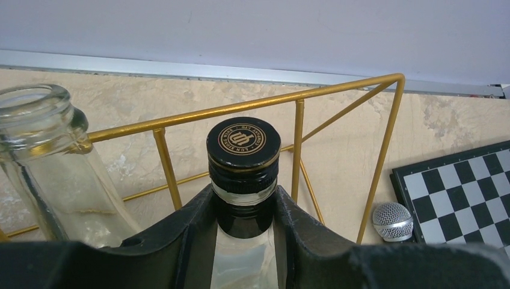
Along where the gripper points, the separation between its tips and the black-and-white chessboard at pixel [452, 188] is 14.1 cm.
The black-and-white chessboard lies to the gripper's right.
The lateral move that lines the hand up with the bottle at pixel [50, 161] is 7.1 cm left.
